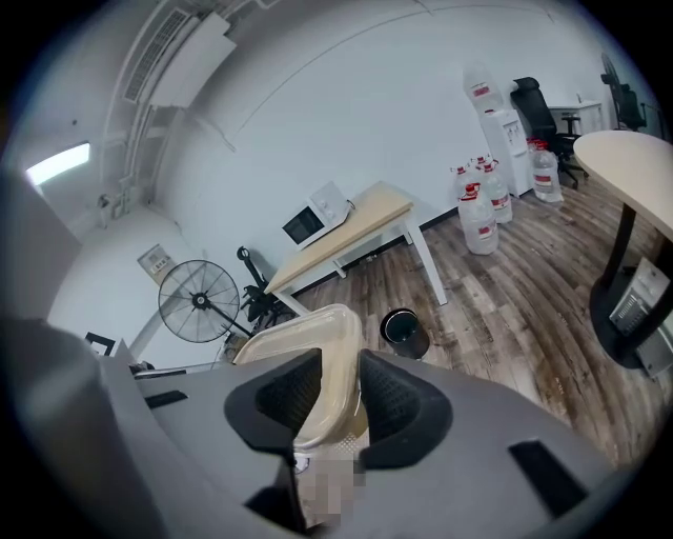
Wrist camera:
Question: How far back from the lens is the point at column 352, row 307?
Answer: About 1598mm.

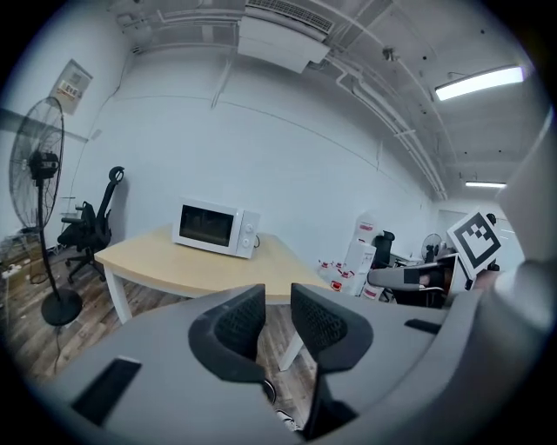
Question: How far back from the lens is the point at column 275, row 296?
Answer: About 451mm.

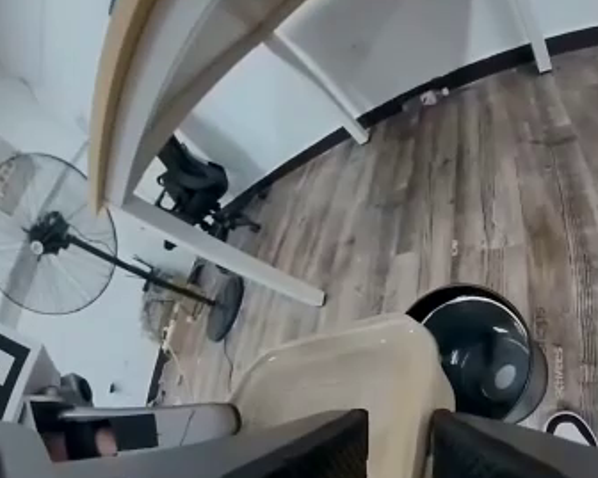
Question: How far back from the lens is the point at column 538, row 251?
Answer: About 472mm.

